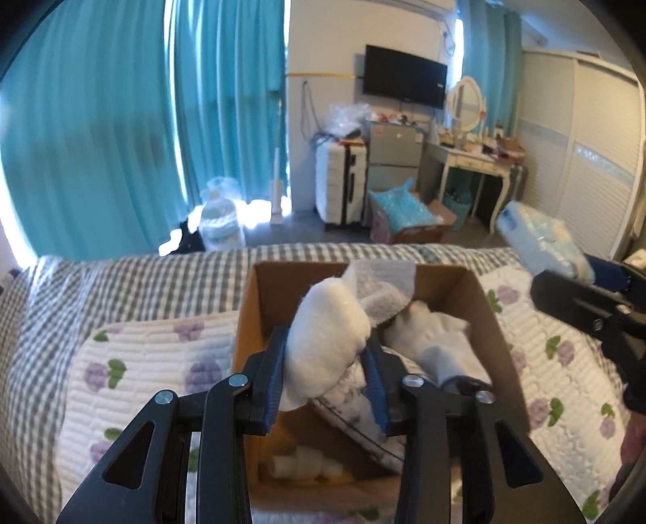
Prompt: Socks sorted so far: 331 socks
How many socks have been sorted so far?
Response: So far, 331 socks have been sorted.

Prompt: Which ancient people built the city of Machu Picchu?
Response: The Inca

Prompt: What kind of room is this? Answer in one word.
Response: Bedroom

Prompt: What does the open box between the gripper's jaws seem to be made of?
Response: Brown cardboard

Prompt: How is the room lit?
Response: Daylight comes in around the drawn curtains, with bright patches near their edges.

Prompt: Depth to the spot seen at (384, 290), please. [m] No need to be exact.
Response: Roughly 0.1 meters.

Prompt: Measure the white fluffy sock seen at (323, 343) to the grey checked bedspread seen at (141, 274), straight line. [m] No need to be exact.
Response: Roughly 0.4 meters.

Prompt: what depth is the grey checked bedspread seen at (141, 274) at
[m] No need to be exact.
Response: Roughly 0.3 meters.

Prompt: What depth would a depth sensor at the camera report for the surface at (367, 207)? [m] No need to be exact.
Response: Roughly 1.6 meters.

